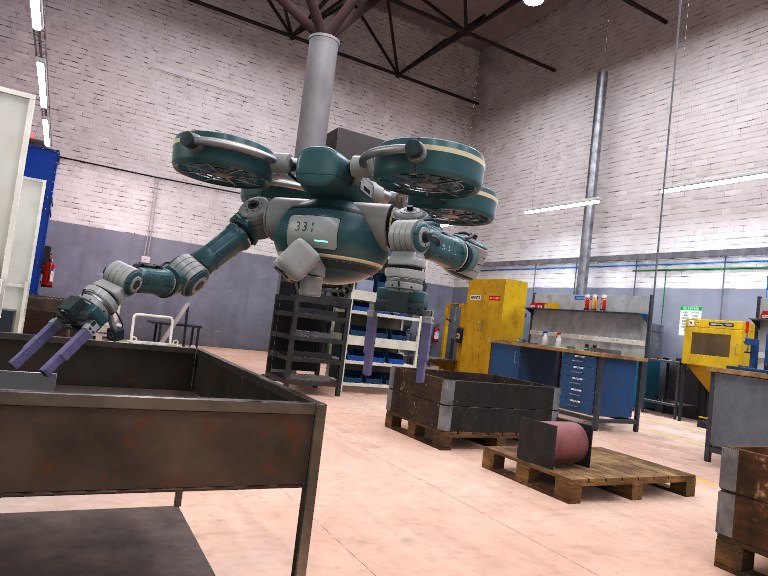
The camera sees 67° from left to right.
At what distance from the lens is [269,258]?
12.917 meters

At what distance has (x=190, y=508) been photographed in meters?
2.575

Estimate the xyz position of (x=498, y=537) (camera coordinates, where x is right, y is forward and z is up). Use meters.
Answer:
(0.525, 2.679, -1.145)

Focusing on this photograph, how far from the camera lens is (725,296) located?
9.055 metres

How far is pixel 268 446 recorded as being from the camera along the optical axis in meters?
1.045

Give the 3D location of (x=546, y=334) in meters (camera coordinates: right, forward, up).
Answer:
(2.230, 8.014, -0.638)

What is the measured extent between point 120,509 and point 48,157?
28.120 ft

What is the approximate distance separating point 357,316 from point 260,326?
5.381 meters

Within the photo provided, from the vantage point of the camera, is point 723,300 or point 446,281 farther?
point 446,281

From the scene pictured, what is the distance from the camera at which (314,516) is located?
2664 millimetres

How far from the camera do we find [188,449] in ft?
3.208

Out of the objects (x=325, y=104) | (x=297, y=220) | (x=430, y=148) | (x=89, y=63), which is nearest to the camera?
(x=430, y=148)

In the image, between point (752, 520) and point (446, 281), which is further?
point (446, 281)

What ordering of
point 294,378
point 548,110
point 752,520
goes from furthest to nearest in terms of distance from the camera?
point 548,110, point 294,378, point 752,520

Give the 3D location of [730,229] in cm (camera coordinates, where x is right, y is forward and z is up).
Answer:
(542.0, 913.2, 91.5)

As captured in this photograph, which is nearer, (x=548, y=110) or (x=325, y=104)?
(x=325, y=104)

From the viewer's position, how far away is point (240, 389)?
1.550 metres

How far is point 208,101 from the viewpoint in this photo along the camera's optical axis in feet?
40.244

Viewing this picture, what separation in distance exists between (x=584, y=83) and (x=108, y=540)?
12.731 metres

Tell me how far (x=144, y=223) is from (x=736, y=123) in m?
10.744

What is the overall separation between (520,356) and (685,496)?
387.4 cm

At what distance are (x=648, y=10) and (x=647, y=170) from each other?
9.223ft

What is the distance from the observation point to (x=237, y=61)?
1255.8 centimetres
